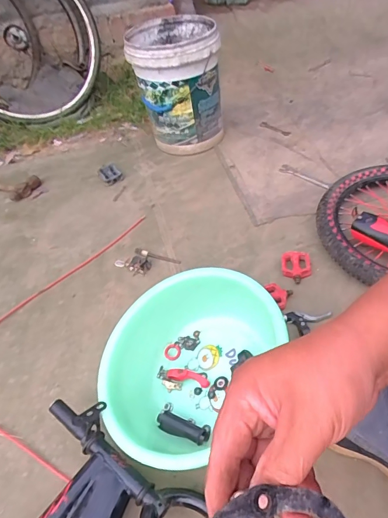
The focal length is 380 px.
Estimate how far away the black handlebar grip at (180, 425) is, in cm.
71.4
